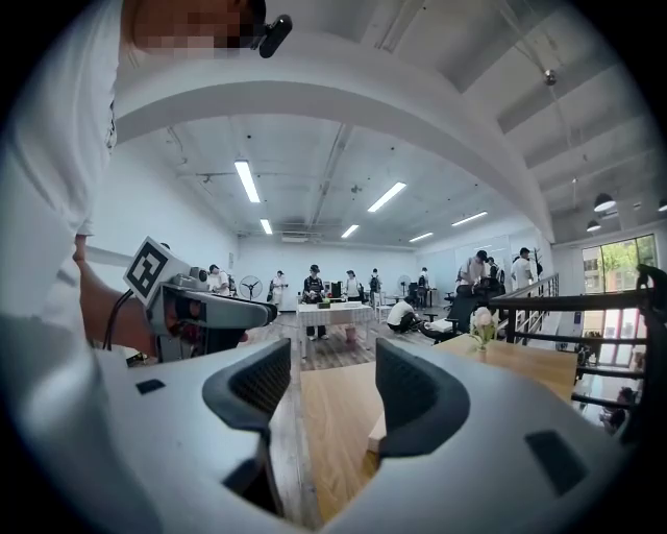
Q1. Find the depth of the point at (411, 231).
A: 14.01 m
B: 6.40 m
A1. B

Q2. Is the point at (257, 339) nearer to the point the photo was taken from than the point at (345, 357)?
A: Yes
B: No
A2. B

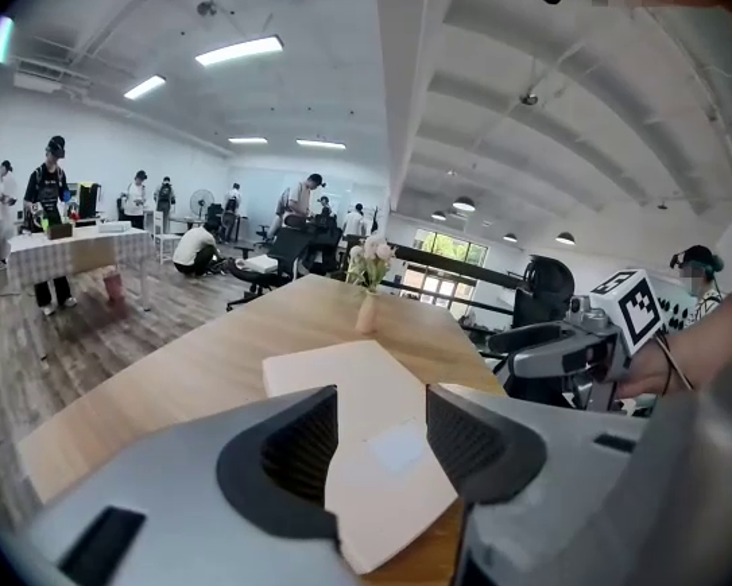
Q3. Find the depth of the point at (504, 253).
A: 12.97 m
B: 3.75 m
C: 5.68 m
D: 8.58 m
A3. C

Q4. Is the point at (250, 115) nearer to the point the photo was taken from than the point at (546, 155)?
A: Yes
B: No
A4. B

